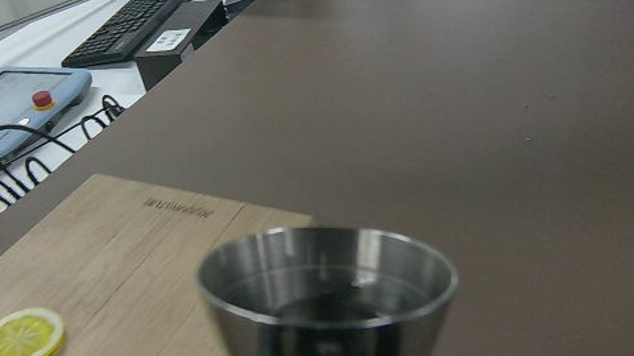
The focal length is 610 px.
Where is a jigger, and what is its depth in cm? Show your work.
Position in the image: (330, 344)
Edges: (220, 345), (432, 345)
Span in the image = 432 - 220 = 212 px
Physical span ≈ 3.5 cm
Distance = focal length * physical span / span in the image = 610 * 3.5 / 212 = 10.1 cm
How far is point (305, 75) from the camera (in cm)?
72.6
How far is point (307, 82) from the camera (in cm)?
71.2
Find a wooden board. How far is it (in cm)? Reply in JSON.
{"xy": [110, 260], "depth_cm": 48.4}
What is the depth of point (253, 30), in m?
0.874
